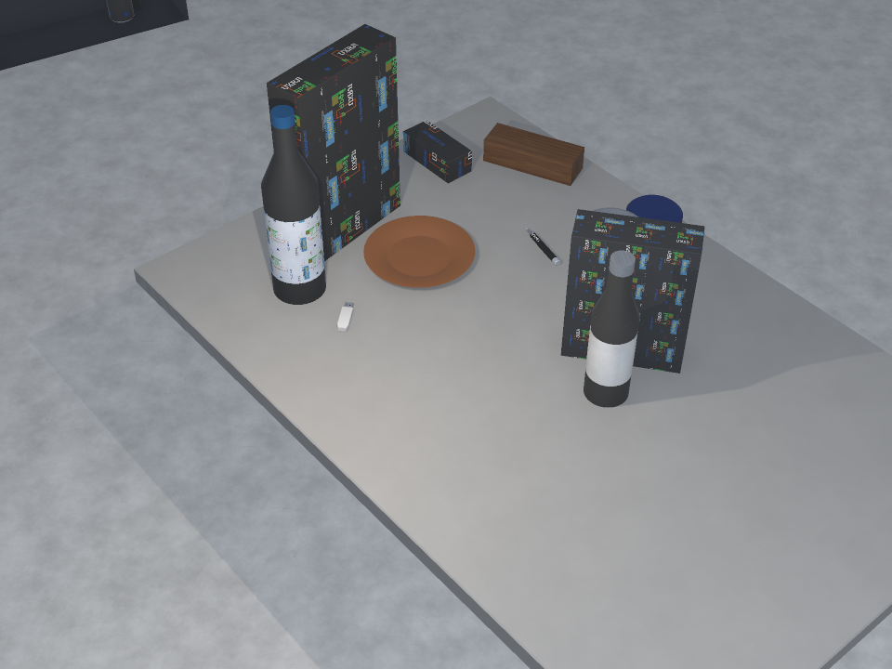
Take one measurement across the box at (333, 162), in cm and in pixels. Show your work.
Physical span: about 31.0 cm
Opposite edges: (330, 44), (336, 252)
Span in the image = sqrt((336 - 330)^2 + (252 - 44)^2) = 208 px
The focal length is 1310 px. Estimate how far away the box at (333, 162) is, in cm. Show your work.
Depth = focal length * physical span / span in the image = 1310 * 31.0 / 208 = 195.2 cm
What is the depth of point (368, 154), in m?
1.890
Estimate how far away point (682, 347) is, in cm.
172.7
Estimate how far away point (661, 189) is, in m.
3.043
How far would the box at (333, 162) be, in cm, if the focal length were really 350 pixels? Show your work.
Depth = focal length * physical span / span in the image = 350 * 31.0 / 208 = 52.2 cm
